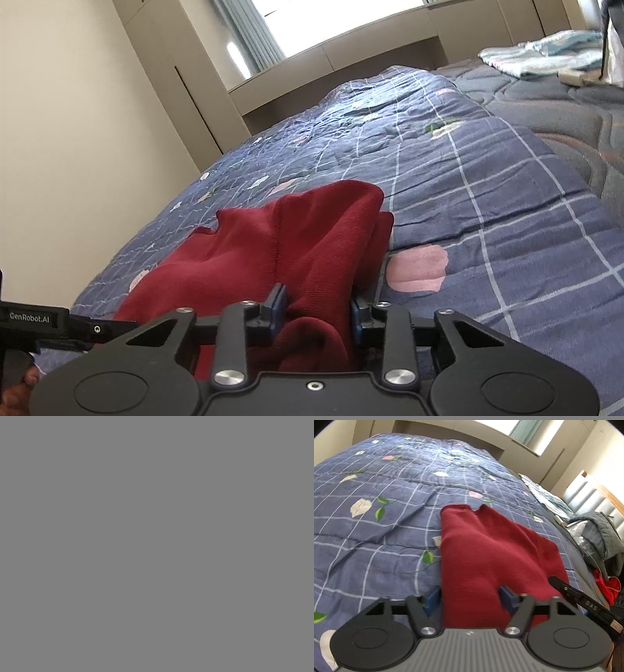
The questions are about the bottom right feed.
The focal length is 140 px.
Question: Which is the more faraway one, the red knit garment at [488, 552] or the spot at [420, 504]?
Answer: Of the red knit garment at [488, 552] and the spot at [420, 504], the camera is farther from the spot at [420, 504].

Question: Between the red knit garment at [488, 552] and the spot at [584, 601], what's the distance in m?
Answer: From the red knit garment at [488, 552] to the spot at [584, 601] it is 0.166 metres.

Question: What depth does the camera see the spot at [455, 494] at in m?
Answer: The depth of the spot at [455, 494] is 0.337 metres.

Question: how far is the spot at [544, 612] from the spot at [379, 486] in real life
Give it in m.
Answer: A straight line from the spot at [379, 486] to the spot at [544, 612] would be 0.367 metres long.

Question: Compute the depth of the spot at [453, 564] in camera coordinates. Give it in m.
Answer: Seen from the camera, the spot at [453, 564] lies at a depth of 0.152 metres.

